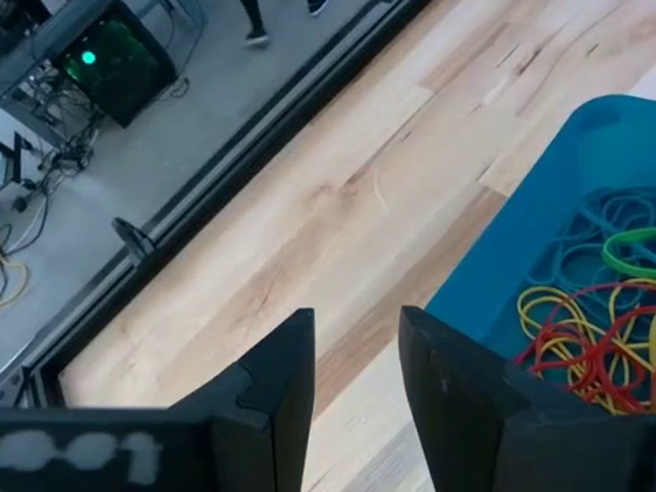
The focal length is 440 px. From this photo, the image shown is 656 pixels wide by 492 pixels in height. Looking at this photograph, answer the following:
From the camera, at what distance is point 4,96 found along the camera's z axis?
2.385 metres

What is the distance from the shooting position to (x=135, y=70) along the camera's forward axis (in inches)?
96.75

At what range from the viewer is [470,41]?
1.316 ft

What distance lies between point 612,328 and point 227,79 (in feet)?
7.910

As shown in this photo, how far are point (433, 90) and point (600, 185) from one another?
16.9cm

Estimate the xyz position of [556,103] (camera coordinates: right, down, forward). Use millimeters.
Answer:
(169, -105, 328)

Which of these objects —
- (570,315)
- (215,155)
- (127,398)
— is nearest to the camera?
(570,315)

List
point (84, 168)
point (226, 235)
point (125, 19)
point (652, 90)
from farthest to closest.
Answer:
point (84, 168)
point (125, 19)
point (226, 235)
point (652, 90)

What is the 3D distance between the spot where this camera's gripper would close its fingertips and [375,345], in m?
0.191

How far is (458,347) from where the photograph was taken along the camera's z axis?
82 mm

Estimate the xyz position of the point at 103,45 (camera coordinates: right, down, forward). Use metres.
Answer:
(-1.198, -1.066, 2.326)

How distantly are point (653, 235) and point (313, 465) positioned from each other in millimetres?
235

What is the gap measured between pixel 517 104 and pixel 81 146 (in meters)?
2.863

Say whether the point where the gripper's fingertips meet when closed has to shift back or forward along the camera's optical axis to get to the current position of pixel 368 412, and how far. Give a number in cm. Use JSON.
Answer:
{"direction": "forward", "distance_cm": 16.4}

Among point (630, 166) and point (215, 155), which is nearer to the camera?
point (630, 166)

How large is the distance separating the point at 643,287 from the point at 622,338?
0.091ft

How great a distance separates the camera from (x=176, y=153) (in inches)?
86.47

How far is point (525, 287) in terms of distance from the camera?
0.873 feet

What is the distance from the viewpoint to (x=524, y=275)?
269 millimetres

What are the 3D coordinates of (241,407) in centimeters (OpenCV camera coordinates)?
(-1.2, 2.2, 5.9)

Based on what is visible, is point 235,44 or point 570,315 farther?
point 235,44

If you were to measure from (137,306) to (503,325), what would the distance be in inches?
12.75

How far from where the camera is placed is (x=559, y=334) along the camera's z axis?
238 mm

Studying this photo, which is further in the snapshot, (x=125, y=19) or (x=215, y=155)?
(x=125, y=19)

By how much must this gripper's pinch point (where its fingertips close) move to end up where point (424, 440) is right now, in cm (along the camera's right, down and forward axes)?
(1.1, 1.9, -2.1)

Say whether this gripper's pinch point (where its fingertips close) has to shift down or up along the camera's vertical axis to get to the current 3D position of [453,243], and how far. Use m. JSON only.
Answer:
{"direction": "up", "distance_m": 0.022}

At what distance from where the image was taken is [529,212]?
246 mm
